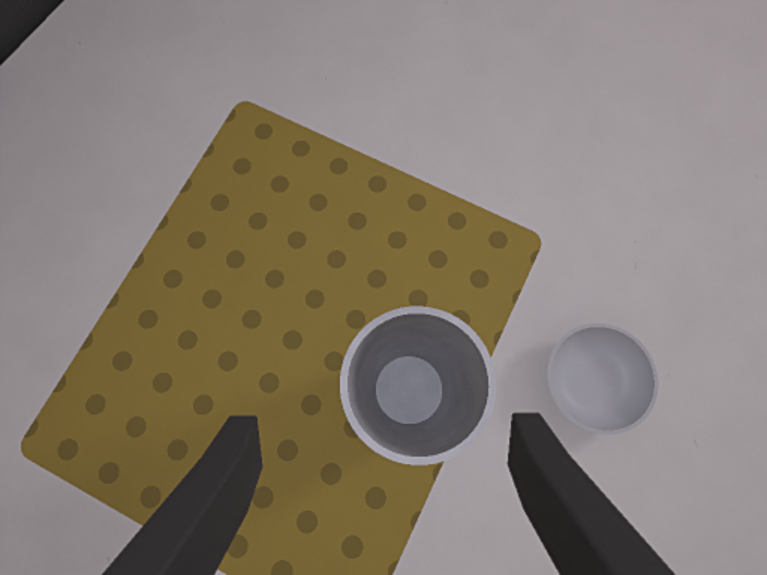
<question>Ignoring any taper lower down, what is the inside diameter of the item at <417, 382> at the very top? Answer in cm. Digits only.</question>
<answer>8</answer>
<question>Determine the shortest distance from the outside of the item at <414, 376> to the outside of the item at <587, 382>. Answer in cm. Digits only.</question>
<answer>7</answer>
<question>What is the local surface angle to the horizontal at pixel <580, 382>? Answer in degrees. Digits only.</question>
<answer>0</answer>
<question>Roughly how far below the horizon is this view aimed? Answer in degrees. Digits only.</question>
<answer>77</answer>
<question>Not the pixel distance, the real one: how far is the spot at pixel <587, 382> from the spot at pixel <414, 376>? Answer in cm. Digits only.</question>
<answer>14</answer>
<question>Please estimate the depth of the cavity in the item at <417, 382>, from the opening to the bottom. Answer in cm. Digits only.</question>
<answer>13</answer>
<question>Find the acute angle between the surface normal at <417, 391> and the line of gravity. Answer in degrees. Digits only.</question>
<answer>0</answer>
